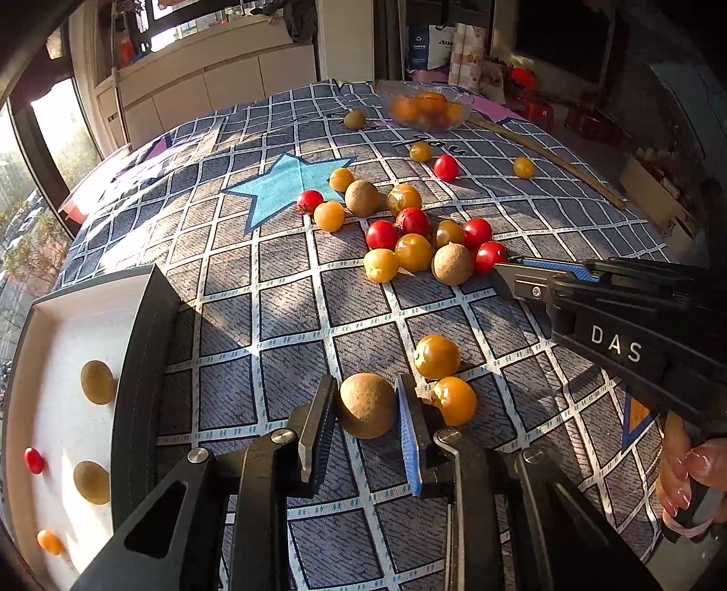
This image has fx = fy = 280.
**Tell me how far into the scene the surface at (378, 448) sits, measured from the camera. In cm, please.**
11.5 centimetres

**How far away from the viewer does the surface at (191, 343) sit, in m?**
0.142 metres

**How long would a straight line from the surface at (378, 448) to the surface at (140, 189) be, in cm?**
41.4 centimetres

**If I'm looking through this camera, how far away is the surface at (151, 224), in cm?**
21.3 centimetres

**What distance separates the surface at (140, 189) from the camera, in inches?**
10.3 inches

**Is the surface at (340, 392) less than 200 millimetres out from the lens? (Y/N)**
Y

